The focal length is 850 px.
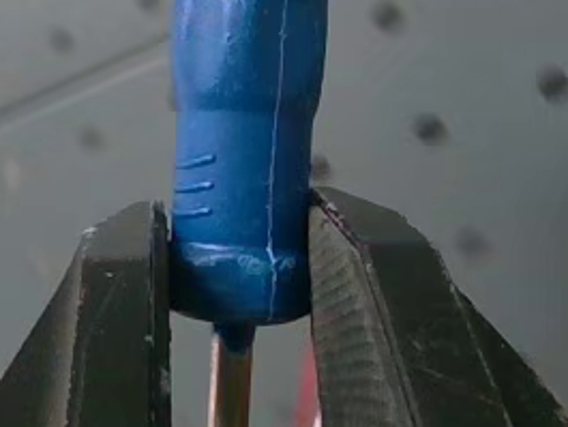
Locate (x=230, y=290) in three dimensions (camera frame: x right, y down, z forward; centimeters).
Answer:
(-0.6, 0.9, 9.7)

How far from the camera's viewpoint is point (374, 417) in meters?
0.072

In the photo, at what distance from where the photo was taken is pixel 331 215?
9.5 cm

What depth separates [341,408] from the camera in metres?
0.081

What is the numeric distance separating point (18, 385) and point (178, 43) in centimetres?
4.7

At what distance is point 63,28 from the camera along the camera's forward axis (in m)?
0.212

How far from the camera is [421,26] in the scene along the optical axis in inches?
7.44

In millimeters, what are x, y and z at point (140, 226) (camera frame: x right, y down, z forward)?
(-16, 1, 90)

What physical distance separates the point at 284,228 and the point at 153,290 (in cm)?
2.5

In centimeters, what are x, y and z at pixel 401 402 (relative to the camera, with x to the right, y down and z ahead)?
(0.9, 1.4, 6.9)

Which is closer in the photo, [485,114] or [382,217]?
[382,217]

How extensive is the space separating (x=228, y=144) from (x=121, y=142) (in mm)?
120

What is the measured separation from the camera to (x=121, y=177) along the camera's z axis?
0.698 feet

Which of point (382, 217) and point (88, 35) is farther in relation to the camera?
point (88, 35)

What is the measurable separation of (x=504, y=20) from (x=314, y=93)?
9.8 cm

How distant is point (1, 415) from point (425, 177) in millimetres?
138

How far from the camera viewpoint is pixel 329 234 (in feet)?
0.309

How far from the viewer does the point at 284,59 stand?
0.097 meters

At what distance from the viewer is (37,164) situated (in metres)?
0.219
